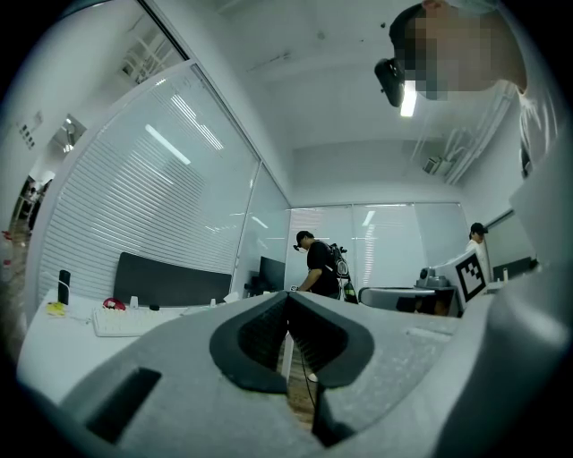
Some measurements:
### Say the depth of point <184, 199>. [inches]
29.1 inches

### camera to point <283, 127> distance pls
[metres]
2.431 metres

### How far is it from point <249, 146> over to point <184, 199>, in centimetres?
106.3 centimetres

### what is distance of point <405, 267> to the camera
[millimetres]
1778 millimetres

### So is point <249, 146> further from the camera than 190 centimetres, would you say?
No

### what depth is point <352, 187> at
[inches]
99.1 inches

